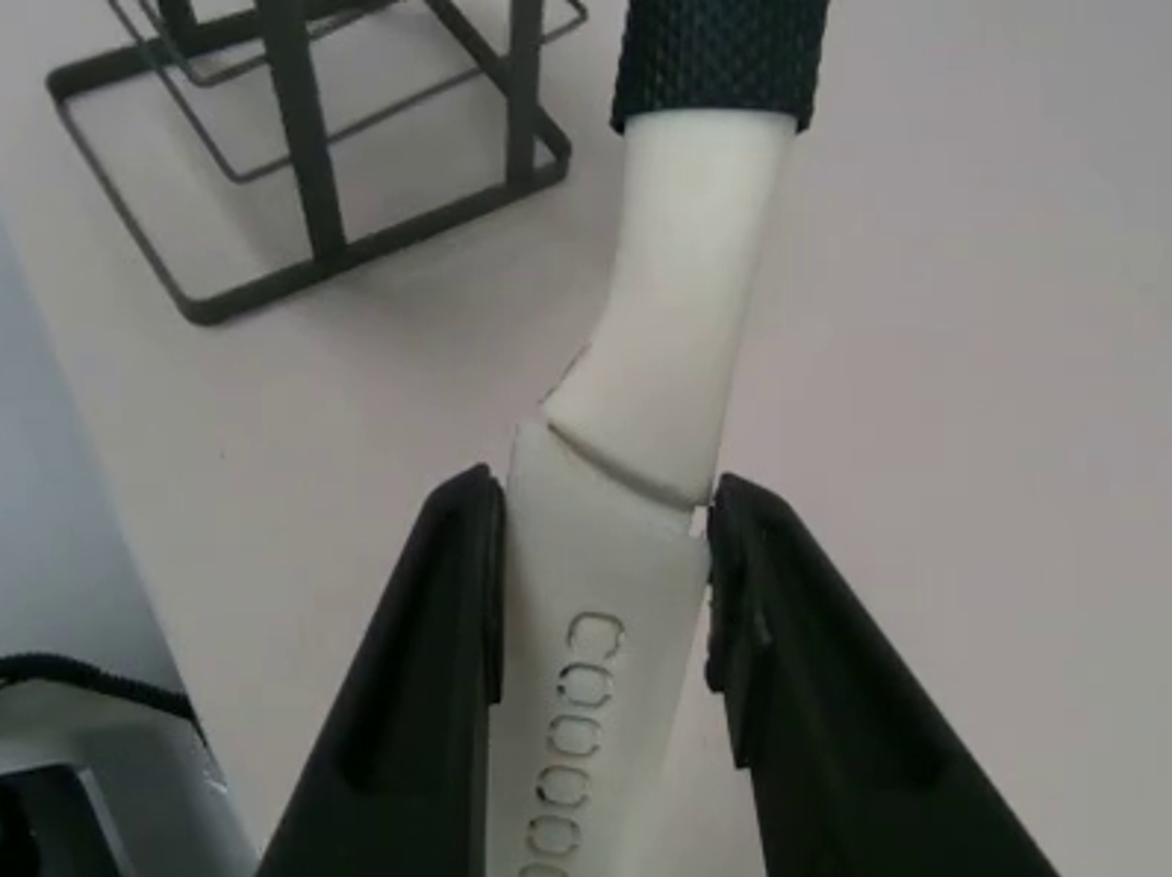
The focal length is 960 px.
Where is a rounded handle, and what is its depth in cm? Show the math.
Location: (717, 54)
Opposite edges: (619, 66), (817, 66)
Span in pixels = 817 - 619 = 198 px
True span ~ 2.0 cm
Distance = focal length * true span / span in pixels = 960 * 2.0 / 198 = 9.7 cm
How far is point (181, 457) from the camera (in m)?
0.274
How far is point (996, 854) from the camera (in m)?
0.071
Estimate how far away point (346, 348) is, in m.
0.298
